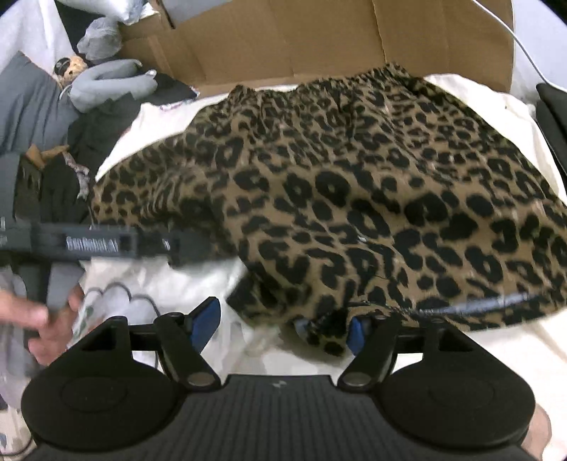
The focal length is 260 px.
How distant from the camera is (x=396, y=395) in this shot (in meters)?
0.048

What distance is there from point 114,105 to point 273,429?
68.9cm

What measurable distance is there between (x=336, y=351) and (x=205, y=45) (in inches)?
28.69

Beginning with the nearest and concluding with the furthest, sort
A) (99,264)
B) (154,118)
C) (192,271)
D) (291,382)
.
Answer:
1. (291,382)
2. (192,271)
3. (99,264)
4. (154,118)

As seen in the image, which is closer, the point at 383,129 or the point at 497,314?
the point at 497,314

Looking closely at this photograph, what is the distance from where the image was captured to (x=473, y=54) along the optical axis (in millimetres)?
258

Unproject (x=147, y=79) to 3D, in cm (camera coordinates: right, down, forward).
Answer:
(-38.2, -44.9, 56.2)

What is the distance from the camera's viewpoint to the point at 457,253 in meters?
0.160

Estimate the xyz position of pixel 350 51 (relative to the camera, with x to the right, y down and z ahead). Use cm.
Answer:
(12.3, -35.3, 39.0)

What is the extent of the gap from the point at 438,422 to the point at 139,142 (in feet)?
1.845

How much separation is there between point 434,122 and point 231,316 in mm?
295

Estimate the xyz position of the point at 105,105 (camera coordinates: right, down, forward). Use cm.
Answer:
(-43.9, -33.0, 47.4)

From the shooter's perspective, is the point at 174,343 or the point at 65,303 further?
the point at 65,303

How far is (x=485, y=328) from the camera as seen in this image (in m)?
0.130

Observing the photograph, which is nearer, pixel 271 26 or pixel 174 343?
pixel 174 343

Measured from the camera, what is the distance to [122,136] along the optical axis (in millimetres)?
482

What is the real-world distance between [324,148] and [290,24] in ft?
1.203

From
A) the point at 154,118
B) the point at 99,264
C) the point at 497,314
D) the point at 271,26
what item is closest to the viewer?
the point at 497,314

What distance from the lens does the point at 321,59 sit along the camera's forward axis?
1.428ft

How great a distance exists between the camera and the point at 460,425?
0.114 feet

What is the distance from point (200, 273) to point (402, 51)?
46.3 cm

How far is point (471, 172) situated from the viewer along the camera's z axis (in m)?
0.198

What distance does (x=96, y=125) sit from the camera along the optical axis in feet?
1.539
